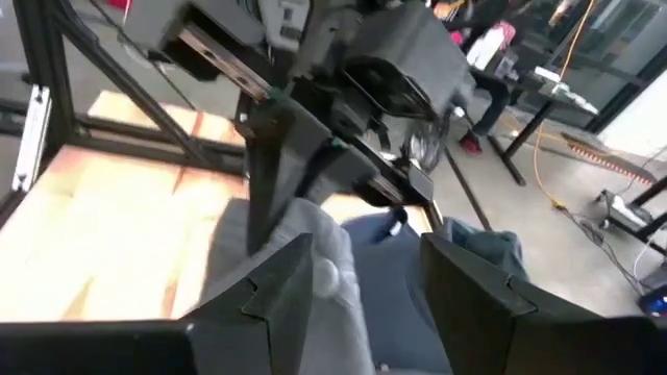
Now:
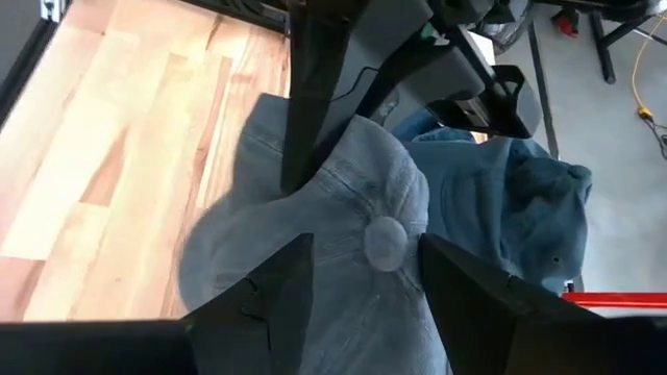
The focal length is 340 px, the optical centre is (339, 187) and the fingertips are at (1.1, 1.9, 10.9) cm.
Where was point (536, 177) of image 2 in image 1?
[479, 248]
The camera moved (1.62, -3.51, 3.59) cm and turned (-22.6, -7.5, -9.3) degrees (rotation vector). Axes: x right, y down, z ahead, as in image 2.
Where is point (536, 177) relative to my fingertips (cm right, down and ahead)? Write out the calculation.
In image 1: (479, 248)
Lens distortion: small
Without the rotation = (479, 248) rotated by (22.6, 7.5, 9.3) degrees = (532, 139)
Disparity in y = 139 - 177 = -38 px
Pixels from centre = 139 - 187 = -48 px
Depth = (focal length × move down - pixels from centre × move ahead) / disparity = (340 × (-3.51) - (-48) × 3.59) / (-38) = (-1193.4 - (-172.32)) / (-38) = -1021.08 / (-38) = 26.9 cm
Right of the camera = (x - centre x) × depth / focal length = (536 - 339) × 26.9 / 340 = 15.6 cm
Down from the camera = (y - centre y) × depth / focal length = (177 - 187) × 26.9 / 340 = -0.8 cm
From the fingertips = (right, down, depth) - fingertips = (15.6, -0.8, 26.9) - (1.1, 1.9, 10.9) = (14.5, -2.7, 16.0) cm
Is that point where the fingertips would close? no
